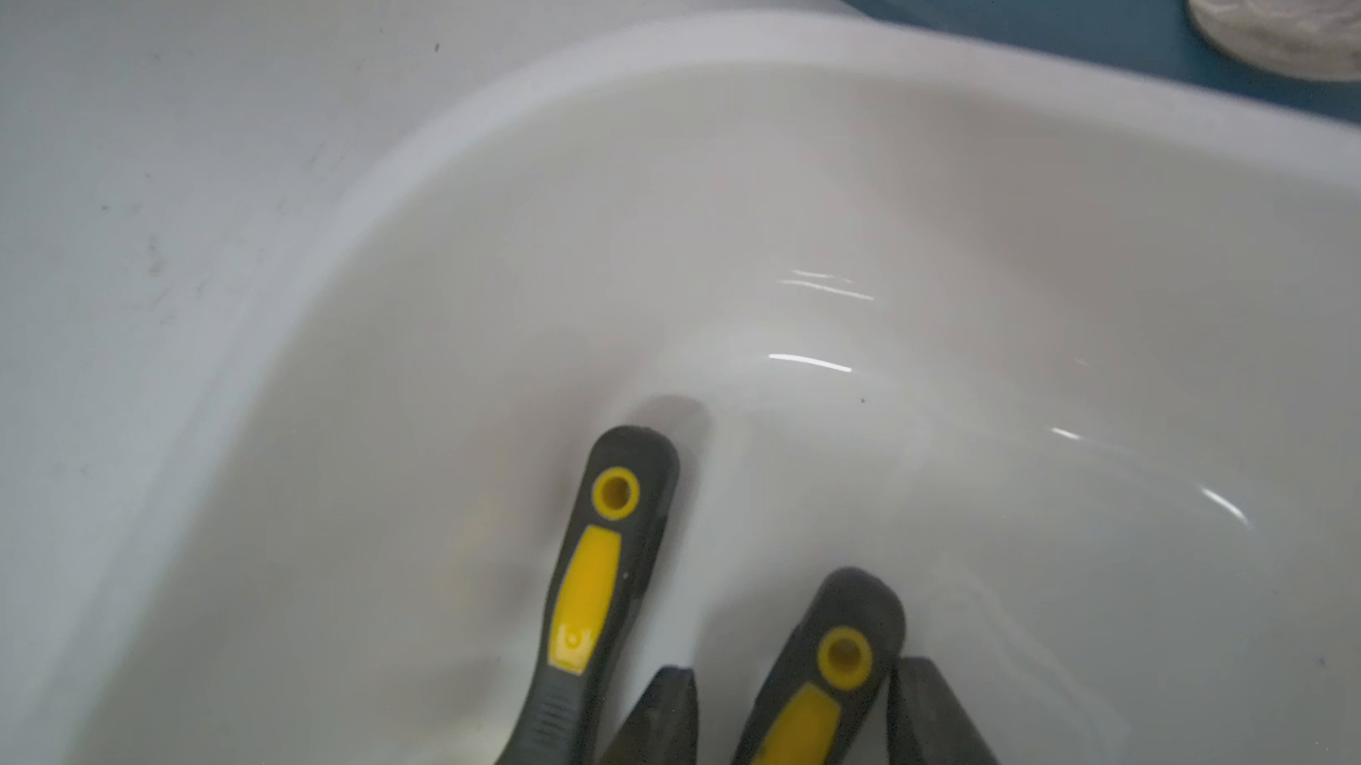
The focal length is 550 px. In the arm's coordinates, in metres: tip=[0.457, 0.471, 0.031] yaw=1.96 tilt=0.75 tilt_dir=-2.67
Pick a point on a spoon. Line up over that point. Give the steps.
Spoon: at (1340, 11)
Going straight down, the gripper lands at: (777, 684)
Gap right in the picture: about 0.108 m
Gap up in the picture: about 0.113 m
Picture right, in the arm's axes = (cos(yaw), sin(yaw)) = (cos(1.96), sin(1.96)) = (-0.379, 0.925)
Picture up, in the arm's axes = (-sin(yaw), cos(yaw)) = (-0.925, -0.379)
Move = gap right * picture right + gap up * picture up = 0.108 * (-0.379, 0.925) + 0.113 * (-0.925, -0.379) = (-0.145, 0.057) m
Target = tip + move = (0.457, 0.471) + (-0.145, 0.057) = (0.312, 0.528) m
Distance to move = sqrt((-0.145)^2 + 0.057^2) = 0.156 m
Lined up to begin with (within 0.02 m)? 0.156 >= 0.02, so no
